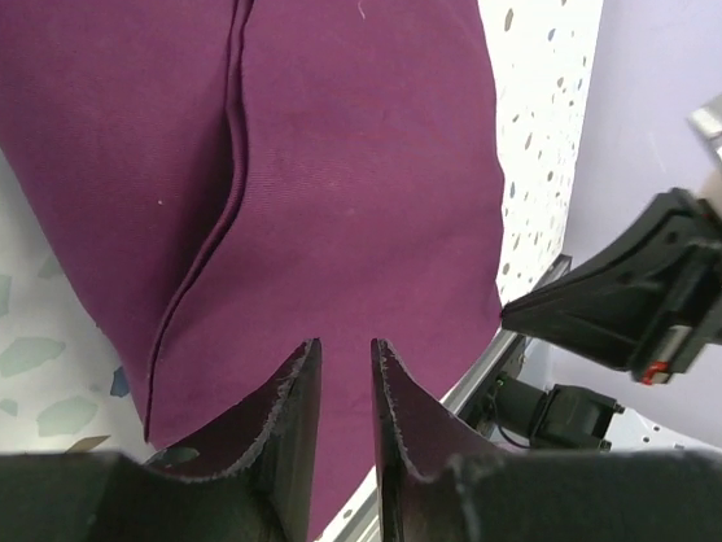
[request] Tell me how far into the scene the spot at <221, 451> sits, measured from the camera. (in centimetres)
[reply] approximately 7.3 centimetres
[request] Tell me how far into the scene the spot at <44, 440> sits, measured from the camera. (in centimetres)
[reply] approximately 19.2 centimetres
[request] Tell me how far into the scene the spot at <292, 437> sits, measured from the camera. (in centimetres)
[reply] approximately 8.3 centimetres
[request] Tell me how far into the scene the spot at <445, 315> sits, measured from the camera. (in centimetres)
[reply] approximately 32.4 centimetres
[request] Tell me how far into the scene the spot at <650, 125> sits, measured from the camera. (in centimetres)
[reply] approximately 63.6 centimetres
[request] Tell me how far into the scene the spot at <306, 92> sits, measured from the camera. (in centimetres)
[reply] approximately 18.6 centimetres
